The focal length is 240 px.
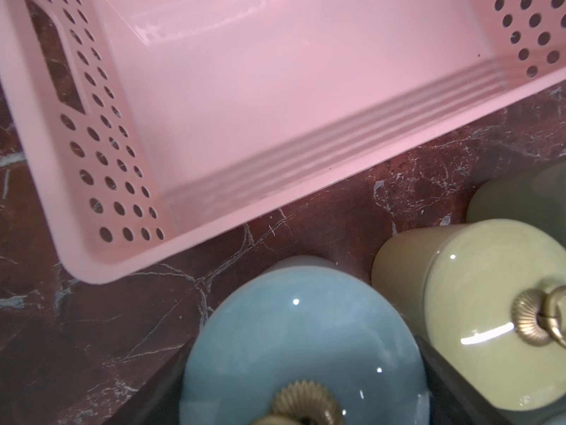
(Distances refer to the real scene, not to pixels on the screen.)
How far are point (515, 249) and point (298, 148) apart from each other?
0.495 ft

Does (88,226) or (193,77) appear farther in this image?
(193,77)

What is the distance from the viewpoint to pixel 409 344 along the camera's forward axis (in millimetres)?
74

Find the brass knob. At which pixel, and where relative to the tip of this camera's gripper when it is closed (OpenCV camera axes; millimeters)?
[301,400], offset (-4, -2, -31)

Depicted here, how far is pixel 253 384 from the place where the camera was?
0.068 meters

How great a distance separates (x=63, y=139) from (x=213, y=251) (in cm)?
10.6

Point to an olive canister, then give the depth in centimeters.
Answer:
(498, 312), 9.5 centimeters

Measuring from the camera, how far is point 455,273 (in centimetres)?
10.3

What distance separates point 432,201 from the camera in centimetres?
19.3

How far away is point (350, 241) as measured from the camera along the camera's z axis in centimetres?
19.2

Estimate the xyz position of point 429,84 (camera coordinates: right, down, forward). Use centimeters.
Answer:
(13.0, -10.7, 19.9)

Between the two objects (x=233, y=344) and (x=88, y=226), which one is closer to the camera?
(x=233, y=344)

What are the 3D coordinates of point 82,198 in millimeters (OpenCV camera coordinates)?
(-96, -6, 124)

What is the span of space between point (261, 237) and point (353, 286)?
12.5cm

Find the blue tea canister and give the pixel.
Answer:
(296, 331)

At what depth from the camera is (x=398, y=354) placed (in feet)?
0.235

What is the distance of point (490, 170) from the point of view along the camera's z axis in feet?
0.635

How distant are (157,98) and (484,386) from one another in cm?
27.0

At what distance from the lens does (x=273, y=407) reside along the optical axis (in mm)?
65

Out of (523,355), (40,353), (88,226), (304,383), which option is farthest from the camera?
(40,353)
